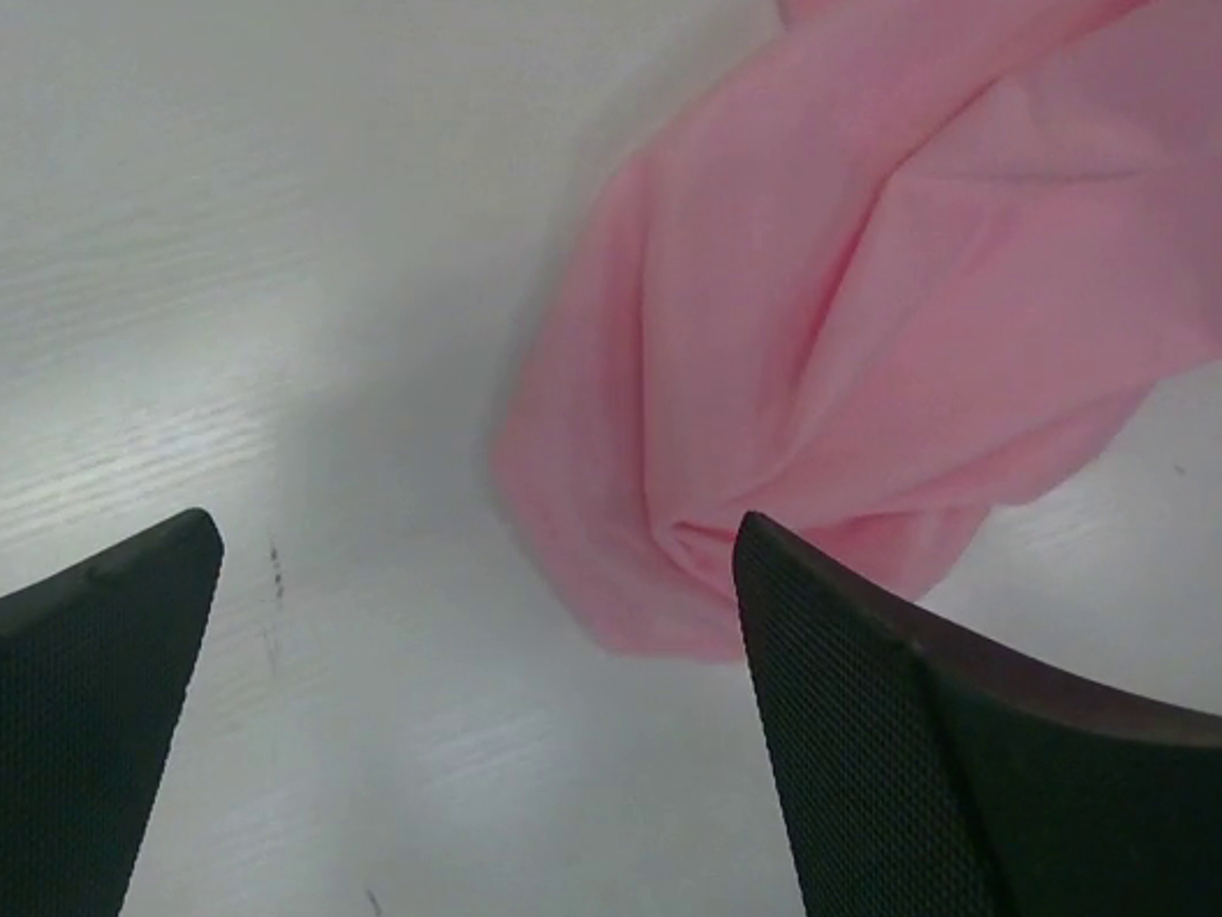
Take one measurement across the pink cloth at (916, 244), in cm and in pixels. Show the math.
Physical span: about 20.6 cm
Edges: (766, 48), (1082, 462)
Apparent span = sqrt((1082 - 766)^2 + (462 - 48)^2) = 521 px
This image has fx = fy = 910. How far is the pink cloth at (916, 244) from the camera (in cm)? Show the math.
Depth = focal length * physical span / apparent span = 910 * 20.6 / 521 = 36.0 cm
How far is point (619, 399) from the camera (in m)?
0.334
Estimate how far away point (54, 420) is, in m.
0.308
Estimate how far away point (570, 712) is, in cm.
34.1
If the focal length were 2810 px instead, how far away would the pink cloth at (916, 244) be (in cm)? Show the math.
Depth = focal length * physical span / apparent span = 2810 * 20.6 / 521 = 111.1 cm
